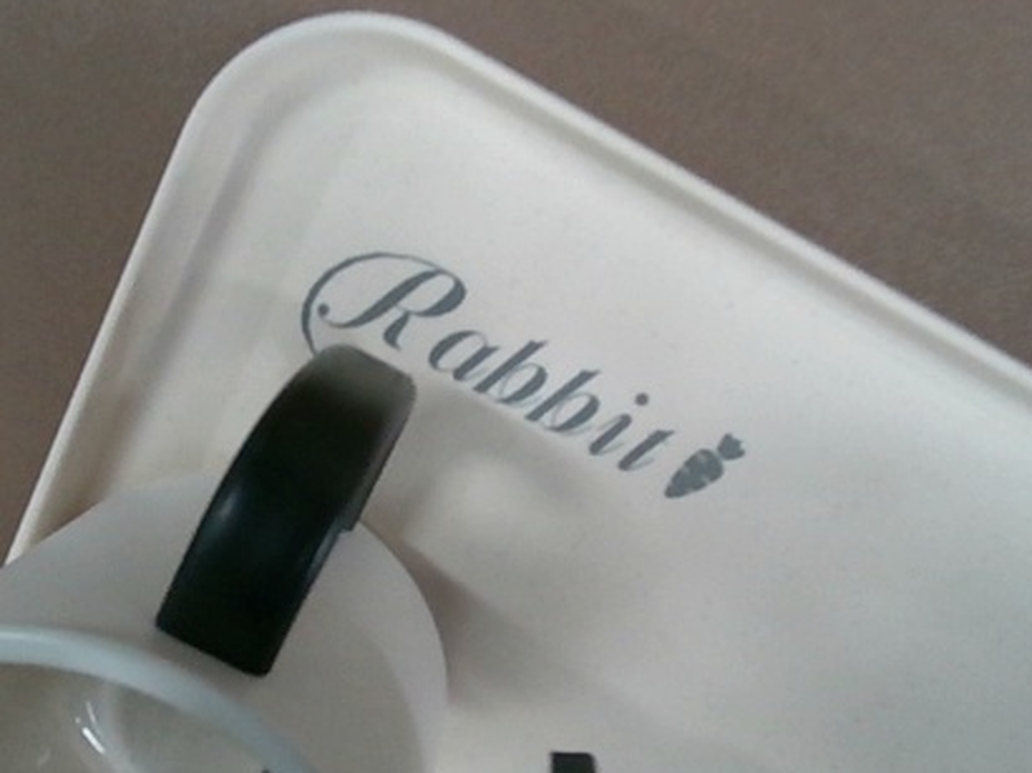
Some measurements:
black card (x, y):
not visible
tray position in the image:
(x=887, y=613)
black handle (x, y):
(x=290, y=507)
